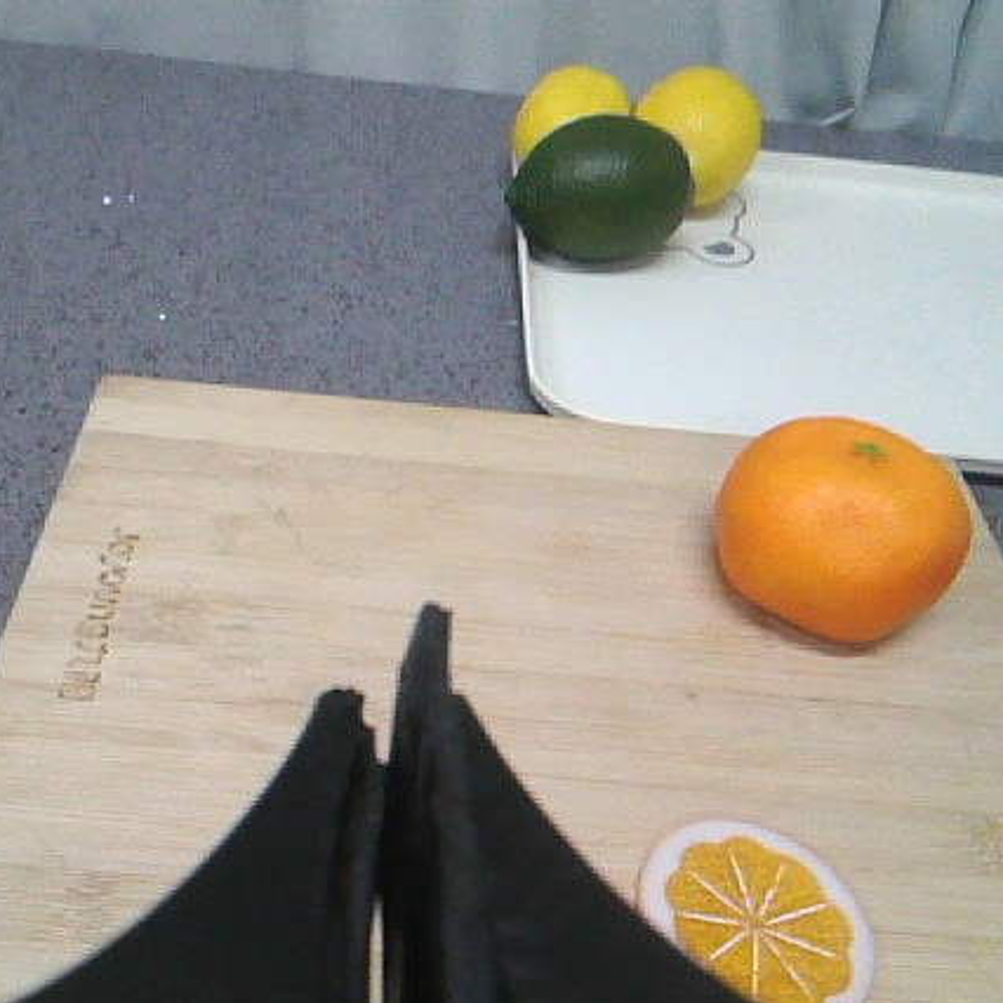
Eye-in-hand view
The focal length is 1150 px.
**Question:** Left or right: which way does the tray near <950, 307> travel to reach the wooden cutting board near <243, 552> in this shot?
**Answer:** left

**Question:** From the camera's point of view, does the dark green avocado-like fruit near <603, 189> need to move closer or farther to get to the orange slice?
**Answer:** closer

**Question:** Going by the photo, to move the dark green avocado-like fruit near <603, 189> to where the wooden cutting board near <243, 552> is, would you go right or left?
**Answer:** left

**Question:** If the robot picked up the orange slice, which way would it have to carry it in the image to reach the dark green avocado-like fruit near <603, 189>, down or up?
**Answer:** up

**Question:** The orange slice stays put; to reach it, must the tray near <950, 307> move farther from the camera or closer to it?
**Answer:** closer

**Question:** In relation to the wooden cutting board near <243, 552>, is the orange slice right or left in the image?
**Answer:** right

